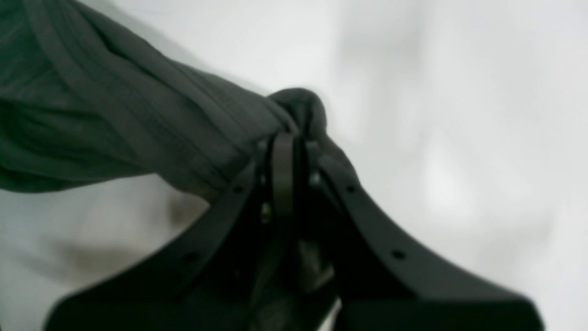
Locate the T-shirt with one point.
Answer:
(114, 129)

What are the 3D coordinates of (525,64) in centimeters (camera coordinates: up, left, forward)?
(6.1, -13.9, 14.9)

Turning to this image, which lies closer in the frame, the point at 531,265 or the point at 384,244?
the point at 384,244

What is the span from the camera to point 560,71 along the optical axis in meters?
0.147

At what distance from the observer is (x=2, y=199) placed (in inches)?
6.60

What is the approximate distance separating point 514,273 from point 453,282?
150 mm

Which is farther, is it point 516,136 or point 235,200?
point 516,136

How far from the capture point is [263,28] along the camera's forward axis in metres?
0.158

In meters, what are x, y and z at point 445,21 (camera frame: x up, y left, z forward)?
(0.088, -0.092, 0.152)

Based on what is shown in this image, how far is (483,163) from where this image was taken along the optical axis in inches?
6.11

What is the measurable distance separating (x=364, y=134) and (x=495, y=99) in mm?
81

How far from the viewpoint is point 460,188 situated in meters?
0.158

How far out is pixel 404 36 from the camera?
15.4cm

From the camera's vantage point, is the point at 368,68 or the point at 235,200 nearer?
the point at 235,200

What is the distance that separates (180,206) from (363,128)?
0.393 ft

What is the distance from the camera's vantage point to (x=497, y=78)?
0.151 metres

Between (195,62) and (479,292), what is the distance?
0.576ft

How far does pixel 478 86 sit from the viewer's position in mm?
153
